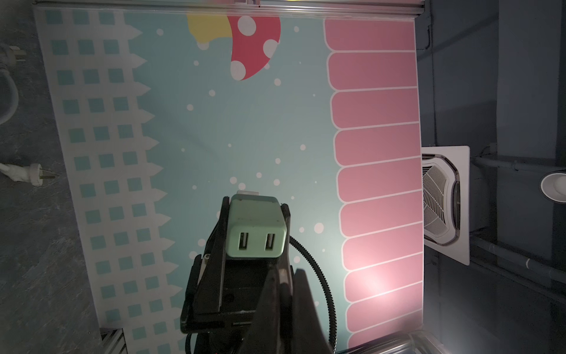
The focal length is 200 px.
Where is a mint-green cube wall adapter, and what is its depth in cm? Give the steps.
Location: (256, 235)
Endpoints: (227, 225), (286, 229)
Size in pixels = √((286 - 227)² + (229 - 225)²) = 59 px
Actual size ≈ 4.4 cm
Depth = focal length · actual size / size in pixels = 200 · 4.4 / 59 = 14.9 cm
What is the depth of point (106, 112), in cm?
46.3
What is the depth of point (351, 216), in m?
0.607
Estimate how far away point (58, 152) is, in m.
0.390
